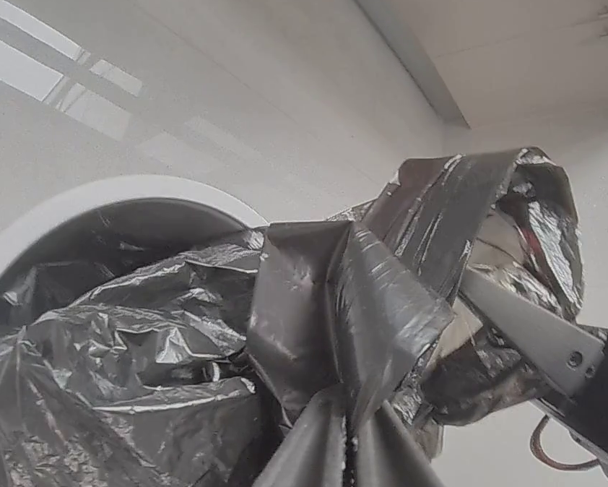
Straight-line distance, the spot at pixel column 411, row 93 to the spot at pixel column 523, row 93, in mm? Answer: About 364 mm.
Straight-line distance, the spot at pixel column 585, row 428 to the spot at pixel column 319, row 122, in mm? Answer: About 670 mm.
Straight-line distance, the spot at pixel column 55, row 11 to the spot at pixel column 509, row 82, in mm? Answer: About 1120 mm.
